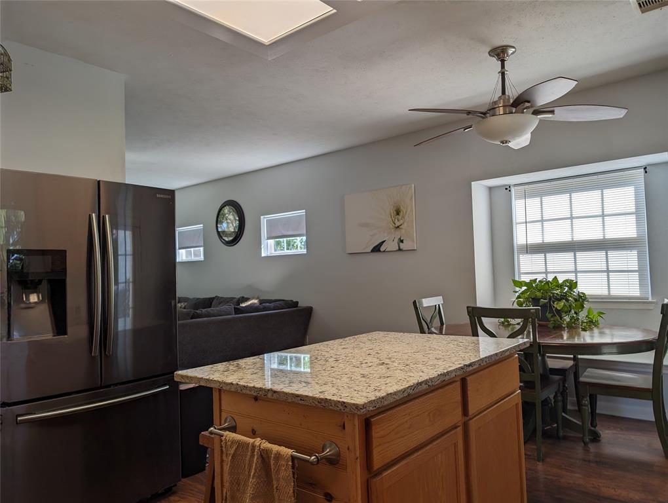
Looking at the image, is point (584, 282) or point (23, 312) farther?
point (584, 282)

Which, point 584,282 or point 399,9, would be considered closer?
point 399,9

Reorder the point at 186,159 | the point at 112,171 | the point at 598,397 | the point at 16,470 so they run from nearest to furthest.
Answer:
the point at 16,470, the point at 112,171, the point at 598,397, the point at 186,159

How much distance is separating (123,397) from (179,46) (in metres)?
2.03

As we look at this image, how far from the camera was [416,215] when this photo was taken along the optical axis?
4.79 meters

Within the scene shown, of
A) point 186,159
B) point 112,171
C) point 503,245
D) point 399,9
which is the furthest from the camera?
point 186,159

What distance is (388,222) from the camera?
499cm

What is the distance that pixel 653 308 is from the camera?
379 cm

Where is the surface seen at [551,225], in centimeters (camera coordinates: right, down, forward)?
(201, -24, 438)

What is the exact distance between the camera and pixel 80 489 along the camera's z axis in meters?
2.31

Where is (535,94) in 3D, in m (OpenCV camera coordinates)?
(1.11, -0.86, 2.60)

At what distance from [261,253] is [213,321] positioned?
7.76 feet

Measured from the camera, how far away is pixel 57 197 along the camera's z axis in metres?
2.31

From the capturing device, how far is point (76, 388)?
7.60 feet

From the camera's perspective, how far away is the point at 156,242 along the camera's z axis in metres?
2.74

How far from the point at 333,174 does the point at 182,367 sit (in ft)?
9.22

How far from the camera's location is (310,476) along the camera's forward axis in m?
1.19

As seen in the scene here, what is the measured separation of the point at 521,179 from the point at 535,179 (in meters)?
0.13

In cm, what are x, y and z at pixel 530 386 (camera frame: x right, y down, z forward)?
(128, 88, 309)

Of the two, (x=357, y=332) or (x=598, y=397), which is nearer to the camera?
(x=598, y=397)

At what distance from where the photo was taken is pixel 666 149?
3449 mm

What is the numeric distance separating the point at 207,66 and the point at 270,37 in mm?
593

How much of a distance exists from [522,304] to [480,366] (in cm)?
205
